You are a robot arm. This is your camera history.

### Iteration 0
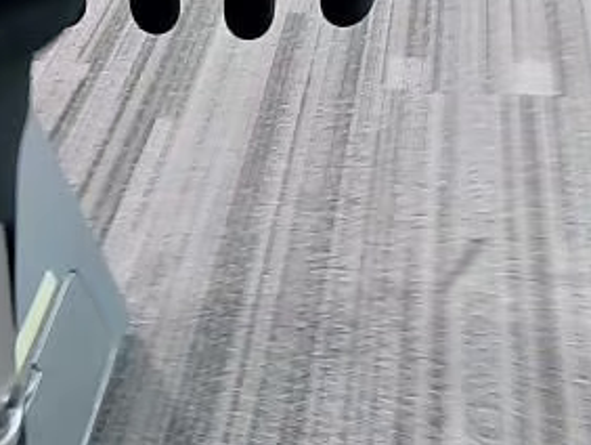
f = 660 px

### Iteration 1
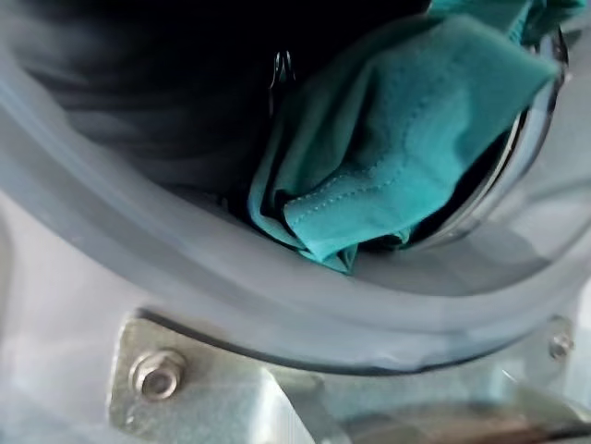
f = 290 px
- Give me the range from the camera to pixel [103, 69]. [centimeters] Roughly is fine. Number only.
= 7
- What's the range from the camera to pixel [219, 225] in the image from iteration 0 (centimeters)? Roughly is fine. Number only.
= 59
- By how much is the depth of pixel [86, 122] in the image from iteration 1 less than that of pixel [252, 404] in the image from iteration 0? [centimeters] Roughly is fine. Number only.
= 39
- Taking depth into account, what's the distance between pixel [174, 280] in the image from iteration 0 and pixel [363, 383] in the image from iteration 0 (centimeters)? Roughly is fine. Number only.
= 18
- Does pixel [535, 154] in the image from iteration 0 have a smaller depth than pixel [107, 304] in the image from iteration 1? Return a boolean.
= False
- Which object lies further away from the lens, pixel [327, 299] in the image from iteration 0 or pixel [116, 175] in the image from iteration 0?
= pixel [116, 175] in the image from iteration 0
